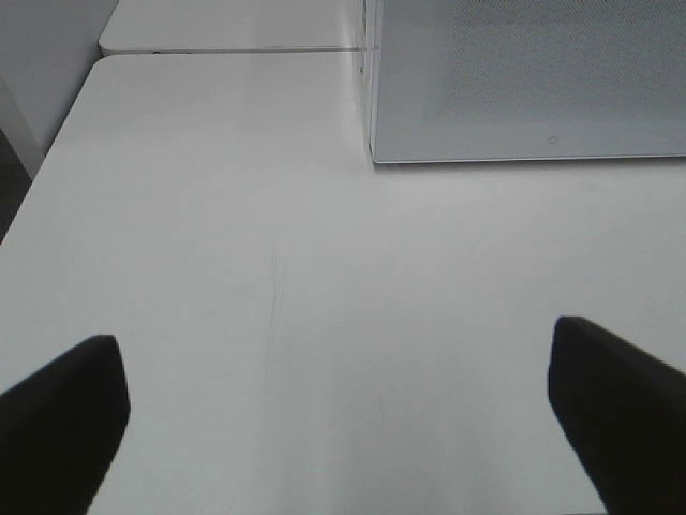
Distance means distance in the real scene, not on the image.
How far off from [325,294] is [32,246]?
27.6cm

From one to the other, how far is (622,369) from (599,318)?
36.7 centimetres

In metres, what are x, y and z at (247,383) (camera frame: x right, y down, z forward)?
(-0.070, 0.111, 0.394)

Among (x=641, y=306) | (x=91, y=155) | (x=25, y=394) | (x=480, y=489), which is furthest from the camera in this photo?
(x=91, y=155)

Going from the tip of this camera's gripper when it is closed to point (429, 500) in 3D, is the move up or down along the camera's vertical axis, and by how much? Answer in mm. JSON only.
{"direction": "down", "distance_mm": 137}

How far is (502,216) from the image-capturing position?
0.501 meters

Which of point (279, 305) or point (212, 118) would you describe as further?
point (212, 118)

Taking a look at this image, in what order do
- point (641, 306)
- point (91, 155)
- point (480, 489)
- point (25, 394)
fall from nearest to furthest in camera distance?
1. point (25, 394)
2. point (480, 489)
3. point (641, 306)
4. point (91, 155)

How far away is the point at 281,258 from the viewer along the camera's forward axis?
47.4 cm

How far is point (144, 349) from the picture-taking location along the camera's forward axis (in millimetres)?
415

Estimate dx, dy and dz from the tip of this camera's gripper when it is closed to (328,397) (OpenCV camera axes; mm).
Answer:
(-9, 87, 264)

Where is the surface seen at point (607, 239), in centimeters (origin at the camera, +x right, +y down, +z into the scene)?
(23.9, 0.5, 47.9)

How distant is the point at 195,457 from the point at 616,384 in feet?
1.068

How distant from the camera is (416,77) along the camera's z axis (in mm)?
462

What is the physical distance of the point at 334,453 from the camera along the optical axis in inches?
14.11

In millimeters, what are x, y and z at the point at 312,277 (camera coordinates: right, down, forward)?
(-25, 37, 459)

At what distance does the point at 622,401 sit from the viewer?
0.095 meters

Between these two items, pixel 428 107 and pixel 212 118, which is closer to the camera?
pixel 428 107

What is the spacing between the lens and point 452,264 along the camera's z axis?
46.5 centimetres

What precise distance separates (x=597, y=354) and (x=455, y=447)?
0.285 meters

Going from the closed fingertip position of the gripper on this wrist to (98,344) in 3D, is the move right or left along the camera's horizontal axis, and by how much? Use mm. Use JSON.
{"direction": "left", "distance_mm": 50}

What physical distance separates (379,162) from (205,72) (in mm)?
292

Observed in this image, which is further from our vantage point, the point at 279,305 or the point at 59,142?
the point at 59,142

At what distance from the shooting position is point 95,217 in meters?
0.513

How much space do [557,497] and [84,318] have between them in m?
0.374

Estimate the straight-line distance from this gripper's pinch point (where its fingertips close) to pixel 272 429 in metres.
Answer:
0.275

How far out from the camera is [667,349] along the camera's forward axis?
0.405 m
